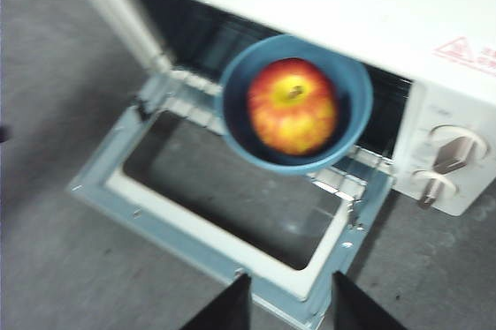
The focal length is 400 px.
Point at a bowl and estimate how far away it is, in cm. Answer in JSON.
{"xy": [348, 76], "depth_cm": 31.1}
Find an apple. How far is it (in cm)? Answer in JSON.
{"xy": [292, 101], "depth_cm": 30.2}
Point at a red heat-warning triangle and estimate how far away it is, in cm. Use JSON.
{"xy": [458, 49], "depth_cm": 22.1}
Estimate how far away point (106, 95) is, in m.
0.49
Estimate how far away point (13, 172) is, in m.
0.47
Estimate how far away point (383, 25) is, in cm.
23.3
